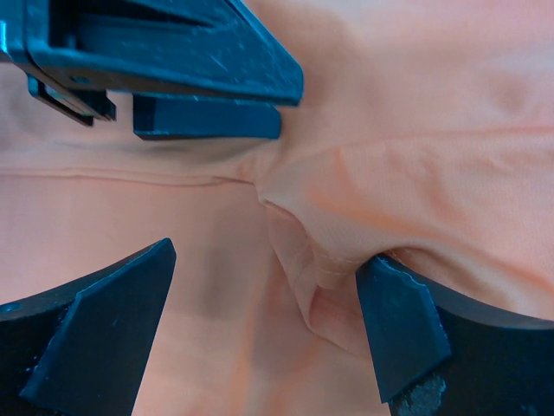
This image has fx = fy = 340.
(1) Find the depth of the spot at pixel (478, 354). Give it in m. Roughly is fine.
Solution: I'd say 0.06 meters.
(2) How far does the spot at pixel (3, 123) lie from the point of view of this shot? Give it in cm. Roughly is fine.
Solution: Its depth is about 25 centimeters.
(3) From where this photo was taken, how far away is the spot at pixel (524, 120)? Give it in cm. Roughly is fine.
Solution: About 15 centimeters from the camera.
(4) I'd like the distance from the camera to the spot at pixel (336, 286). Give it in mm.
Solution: Roughly 162 millimeters.
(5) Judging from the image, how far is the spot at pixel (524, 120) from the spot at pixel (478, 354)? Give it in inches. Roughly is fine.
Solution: Roughly 5 inches.
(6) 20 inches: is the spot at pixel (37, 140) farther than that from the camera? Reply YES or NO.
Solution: NO
